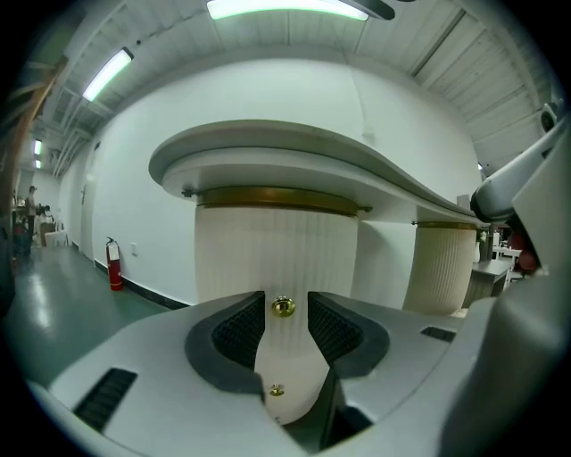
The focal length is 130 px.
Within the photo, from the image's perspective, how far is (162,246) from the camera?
72.1cm

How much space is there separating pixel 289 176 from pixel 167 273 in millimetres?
1089

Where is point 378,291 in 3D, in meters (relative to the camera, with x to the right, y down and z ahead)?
(0.561, 0.394, 0.685)

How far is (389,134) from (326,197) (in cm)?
108.5

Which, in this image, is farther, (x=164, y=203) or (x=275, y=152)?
(x=164, y=203)

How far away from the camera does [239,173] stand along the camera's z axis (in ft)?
0.400

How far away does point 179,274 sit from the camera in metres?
0.720

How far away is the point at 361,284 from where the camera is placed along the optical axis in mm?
688

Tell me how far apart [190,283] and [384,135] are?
1.644m

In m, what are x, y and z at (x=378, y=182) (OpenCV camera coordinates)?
(0.109, -0.053, 0.138)

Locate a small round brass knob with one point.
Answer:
[283,307]

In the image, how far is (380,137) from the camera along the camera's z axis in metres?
0.712

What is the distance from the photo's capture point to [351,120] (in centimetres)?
71.2

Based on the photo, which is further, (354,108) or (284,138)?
(354,108)

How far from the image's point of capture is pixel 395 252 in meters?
0.685

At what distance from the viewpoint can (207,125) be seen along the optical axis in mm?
82

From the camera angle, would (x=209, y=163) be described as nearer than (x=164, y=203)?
Yes

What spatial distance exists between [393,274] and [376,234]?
29.4 centimetres
